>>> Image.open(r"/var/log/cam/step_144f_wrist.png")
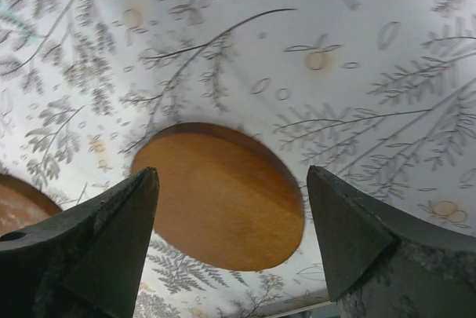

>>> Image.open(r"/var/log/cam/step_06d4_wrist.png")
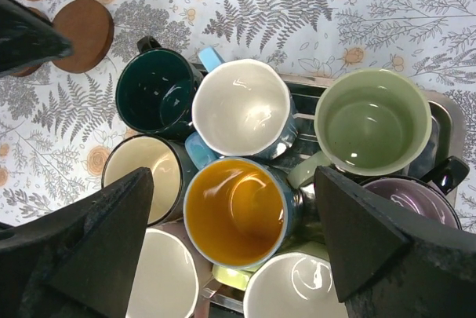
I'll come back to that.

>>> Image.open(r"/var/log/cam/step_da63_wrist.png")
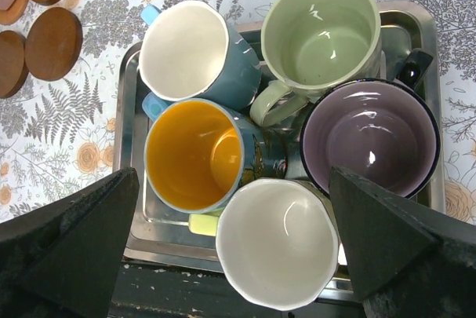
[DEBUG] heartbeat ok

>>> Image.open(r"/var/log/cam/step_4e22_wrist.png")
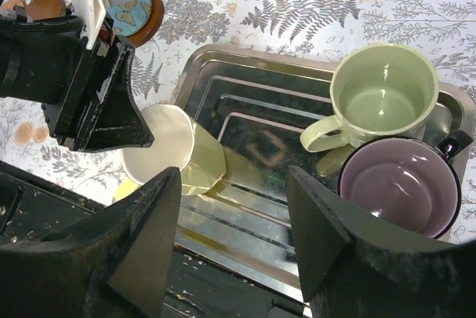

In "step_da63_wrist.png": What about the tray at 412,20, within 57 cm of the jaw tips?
Yep.

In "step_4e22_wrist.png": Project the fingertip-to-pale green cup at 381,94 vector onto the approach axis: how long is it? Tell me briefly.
Close to 18.8 cm.

